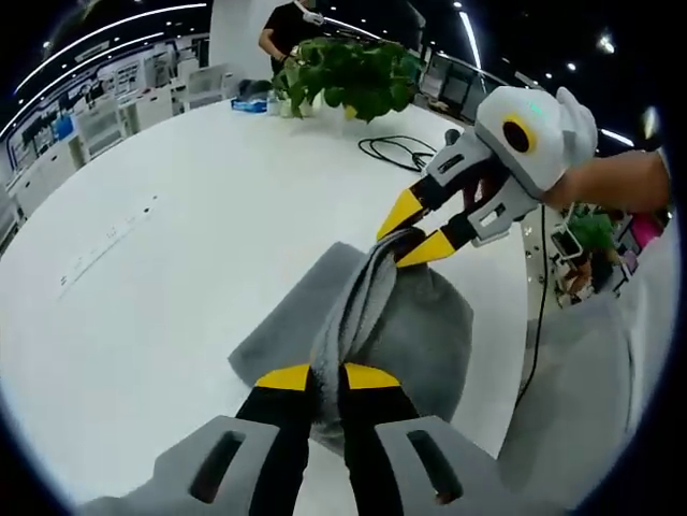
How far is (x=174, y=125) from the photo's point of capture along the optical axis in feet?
1.70

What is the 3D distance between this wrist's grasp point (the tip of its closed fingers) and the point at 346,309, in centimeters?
2.8

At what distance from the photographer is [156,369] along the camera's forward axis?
147 millimetres

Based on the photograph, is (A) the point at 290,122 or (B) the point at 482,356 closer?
(B) the point at 482,356

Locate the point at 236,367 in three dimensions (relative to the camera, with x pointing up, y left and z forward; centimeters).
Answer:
(-8.5, 8.2, 15.9)

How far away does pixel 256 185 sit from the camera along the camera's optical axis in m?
0.34

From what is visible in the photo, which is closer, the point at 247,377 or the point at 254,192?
the point at 247,377

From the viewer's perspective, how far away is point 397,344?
0.480 feet

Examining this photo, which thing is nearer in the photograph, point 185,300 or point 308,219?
point 185,300

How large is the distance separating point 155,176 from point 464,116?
7.21m

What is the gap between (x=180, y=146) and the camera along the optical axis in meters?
0.41

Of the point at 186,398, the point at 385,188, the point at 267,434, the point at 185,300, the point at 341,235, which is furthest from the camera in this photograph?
the point at 385,188

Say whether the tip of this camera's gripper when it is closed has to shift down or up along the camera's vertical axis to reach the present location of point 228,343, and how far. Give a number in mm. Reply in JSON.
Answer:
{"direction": "down", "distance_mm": 24}

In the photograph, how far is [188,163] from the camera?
0.36 m

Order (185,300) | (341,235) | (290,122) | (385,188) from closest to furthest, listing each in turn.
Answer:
1. (185,300)
2. (341,235)
3. (385,188)
4. (290,122)

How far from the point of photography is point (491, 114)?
0.11 m

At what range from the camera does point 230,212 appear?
0.952 ft

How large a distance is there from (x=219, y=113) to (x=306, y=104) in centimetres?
32.9

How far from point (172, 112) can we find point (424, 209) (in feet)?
8.67

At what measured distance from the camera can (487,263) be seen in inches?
12.72

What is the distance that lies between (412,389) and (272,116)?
75.2cm

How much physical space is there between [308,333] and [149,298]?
0.611 ft

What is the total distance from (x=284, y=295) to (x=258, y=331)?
0.06 meters

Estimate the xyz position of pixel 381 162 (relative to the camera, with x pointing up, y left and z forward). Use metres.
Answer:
(0.222, -0.099, 0.470)

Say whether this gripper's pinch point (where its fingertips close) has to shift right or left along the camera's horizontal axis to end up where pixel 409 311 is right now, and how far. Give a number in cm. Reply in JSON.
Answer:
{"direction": "right", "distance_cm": 5.7}

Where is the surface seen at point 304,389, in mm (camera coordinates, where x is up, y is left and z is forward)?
(-52, 13, 82)

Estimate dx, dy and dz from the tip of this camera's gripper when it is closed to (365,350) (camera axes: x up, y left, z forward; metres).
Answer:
(-0.006, -0.021, 0.013)
